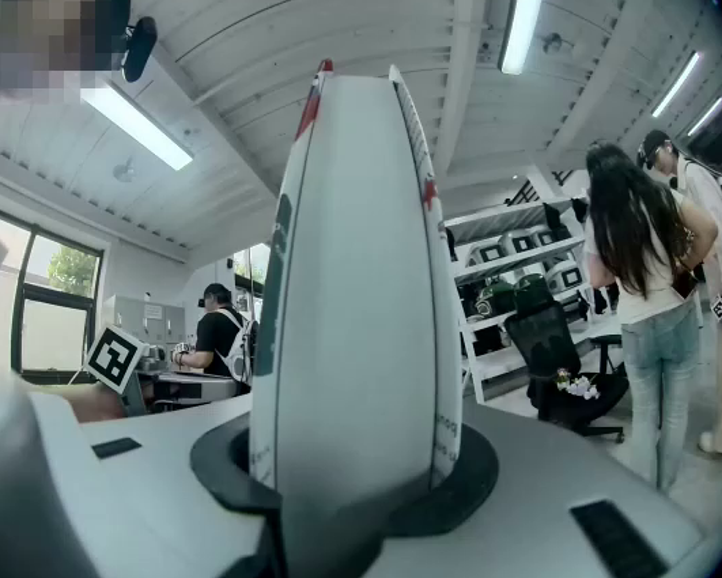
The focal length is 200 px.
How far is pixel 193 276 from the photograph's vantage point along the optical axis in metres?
2.72

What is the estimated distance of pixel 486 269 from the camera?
1.56 meters

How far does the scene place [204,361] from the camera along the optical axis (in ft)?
3.62

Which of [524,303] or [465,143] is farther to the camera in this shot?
[465,143]

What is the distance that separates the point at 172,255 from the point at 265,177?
192.1cm

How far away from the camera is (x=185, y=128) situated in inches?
40.40

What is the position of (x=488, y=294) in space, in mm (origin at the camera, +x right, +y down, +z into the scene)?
(1049, 49, 1562)

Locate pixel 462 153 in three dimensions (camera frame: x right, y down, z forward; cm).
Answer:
(129.7, -167.2, 215.6)

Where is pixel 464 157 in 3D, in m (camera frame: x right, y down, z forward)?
(1.350, -1.668, 2.232)

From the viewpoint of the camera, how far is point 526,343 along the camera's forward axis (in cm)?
123.0

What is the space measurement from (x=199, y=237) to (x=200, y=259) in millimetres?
365

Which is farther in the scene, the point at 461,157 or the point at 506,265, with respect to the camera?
the point at 461,157

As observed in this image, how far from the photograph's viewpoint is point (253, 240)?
252.3 cm

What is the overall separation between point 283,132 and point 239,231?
5.065 feet

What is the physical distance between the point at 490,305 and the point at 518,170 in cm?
214.2

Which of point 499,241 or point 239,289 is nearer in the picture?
point 499,241

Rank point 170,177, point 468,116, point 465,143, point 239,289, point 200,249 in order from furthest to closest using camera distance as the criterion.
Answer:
point 239,289
point 200,249
point 465,143
point 468,116
point 170,177

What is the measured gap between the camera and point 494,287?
5.151 ft

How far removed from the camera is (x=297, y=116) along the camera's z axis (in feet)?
4.44

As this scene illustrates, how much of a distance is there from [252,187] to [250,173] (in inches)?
14.11

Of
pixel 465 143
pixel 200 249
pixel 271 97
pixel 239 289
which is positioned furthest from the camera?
pixel 239 289

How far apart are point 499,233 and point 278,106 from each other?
248.8 cm

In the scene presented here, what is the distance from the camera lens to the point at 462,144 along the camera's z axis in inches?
79.60
